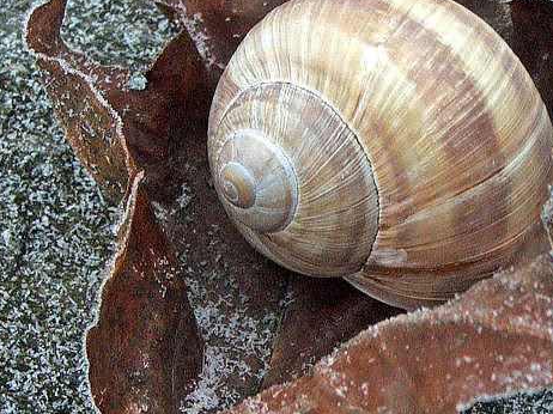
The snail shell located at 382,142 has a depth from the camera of 18.3 cm.
